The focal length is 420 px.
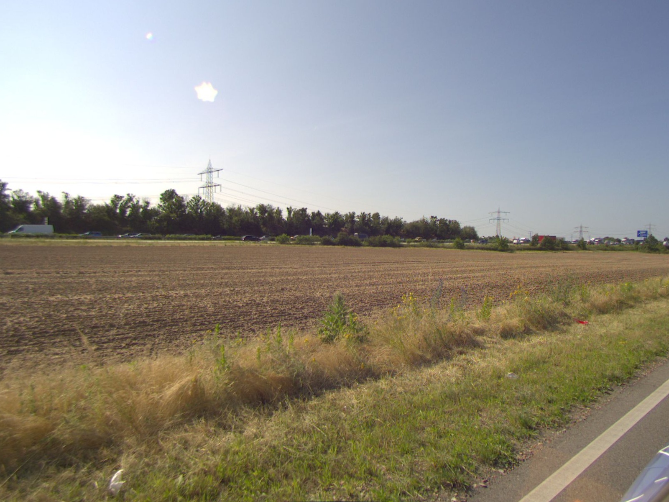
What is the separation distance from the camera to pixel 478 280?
19.3 meters

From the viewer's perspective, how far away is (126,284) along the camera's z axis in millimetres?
15603

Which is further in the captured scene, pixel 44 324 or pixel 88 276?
pixel 88 276

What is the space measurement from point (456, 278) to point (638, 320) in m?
11.8

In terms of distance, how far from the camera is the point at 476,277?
2123cm

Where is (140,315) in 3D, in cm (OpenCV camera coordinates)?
(-444, 141, 957)

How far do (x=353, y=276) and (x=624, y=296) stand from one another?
1182 centimetres

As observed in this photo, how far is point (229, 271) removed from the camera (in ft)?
75.8

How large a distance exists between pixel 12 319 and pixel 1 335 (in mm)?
1242

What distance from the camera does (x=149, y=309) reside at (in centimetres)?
1020

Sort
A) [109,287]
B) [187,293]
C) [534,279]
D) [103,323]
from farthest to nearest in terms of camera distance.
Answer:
1. [534,279]
2. [109,287]
3. [187,293]
4. [103,323]

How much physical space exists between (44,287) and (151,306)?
6056 mm

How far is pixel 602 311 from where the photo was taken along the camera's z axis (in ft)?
32.6

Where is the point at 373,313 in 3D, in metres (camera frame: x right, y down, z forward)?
(0.99, 1.55, 10.62)

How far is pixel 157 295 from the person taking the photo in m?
12.7

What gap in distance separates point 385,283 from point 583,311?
9.03 metres

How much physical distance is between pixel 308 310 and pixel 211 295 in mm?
3733

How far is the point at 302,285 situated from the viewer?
16.2m

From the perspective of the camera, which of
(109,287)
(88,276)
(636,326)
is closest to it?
(636,326)

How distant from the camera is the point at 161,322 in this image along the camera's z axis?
8.93 meters

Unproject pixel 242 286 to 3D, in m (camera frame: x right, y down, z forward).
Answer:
(-3.45, 1.28, 15.64)

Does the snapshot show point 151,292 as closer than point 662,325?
No
